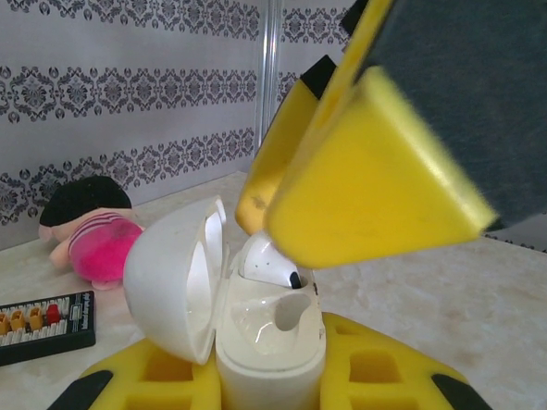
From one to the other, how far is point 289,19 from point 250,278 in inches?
33.34

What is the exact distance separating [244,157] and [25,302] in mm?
609

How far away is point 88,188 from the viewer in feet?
1.58

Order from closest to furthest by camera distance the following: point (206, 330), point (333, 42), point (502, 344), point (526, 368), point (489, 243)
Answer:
point (206, 330) < point (526, 368) < point (502, 344) < point (489, 243) < point (333, 42)

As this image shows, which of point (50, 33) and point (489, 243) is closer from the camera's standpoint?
point (50, 33)

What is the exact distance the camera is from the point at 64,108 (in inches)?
20.18

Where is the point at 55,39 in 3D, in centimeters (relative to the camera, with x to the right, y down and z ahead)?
(-29.4, -22.4, 48.1)

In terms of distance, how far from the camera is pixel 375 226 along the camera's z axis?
2.57 inches

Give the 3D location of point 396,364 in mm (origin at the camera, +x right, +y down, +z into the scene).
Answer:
(22, 29, 66)

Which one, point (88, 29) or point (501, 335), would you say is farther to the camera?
point (88, 29)

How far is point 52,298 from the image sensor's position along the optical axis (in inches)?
14.72

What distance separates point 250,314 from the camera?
7.1 centimetres

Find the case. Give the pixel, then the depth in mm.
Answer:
(272, 351), 64 mm

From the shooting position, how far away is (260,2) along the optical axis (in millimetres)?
806

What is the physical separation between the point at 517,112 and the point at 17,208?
0.59 metres

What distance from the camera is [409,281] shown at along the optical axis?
0.48 m

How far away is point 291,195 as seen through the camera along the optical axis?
6.9cm

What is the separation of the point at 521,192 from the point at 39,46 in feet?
1.89

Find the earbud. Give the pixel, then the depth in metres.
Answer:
[267, 261], 0.082 metres
